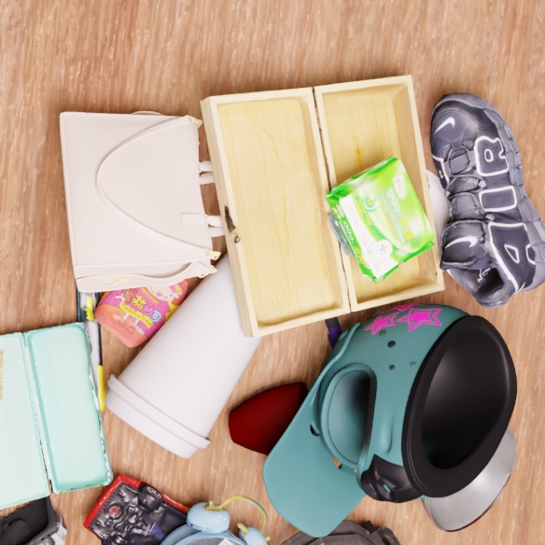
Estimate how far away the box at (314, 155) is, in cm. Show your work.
Opposite edges: (304, 88), (342, 315)
True span across the line of sight ~ 25.2 cm
Span in the image = sqrt((342 - 304)**2 + (315 - 88)**2) = 230 px
Focal length ~ 860 px
Distance = focal length * true span / span in the image = 860 * 25.2 / 230 = 94.2 cm
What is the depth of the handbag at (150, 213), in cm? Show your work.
Opposite edges: (140, 111), (140, 287)
True span across the line of sight ~ 18.7 cm
Span in the image = 287 - 111 = 176 px
Distance = focal length * true span / span in the image = 860 * 18.7 / 176 = 91.4 cm
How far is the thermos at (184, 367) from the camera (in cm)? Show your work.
Opposite edges: (232, 274), (107, 408)
True span across the line of sight ~ 20.4 cm
Span in the image = sqrt((232 - 107)**2 + (408 - 274)**2) = 183 px
Distance = focal length * true span / span in the image = 860 * 20.4 / 183 = 95.9 cm
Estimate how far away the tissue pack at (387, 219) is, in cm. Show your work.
Opposite edges: (358, 173), (406, 262)
True span across the line of sight ~ 10.9 cm
Span in the image = sqrt((406 - 358)**2 + (262 - 173)**2) = 101 px
Distance = focal length * true span / span in the image = 860 * 10.9 / 101 = 92.8 cm
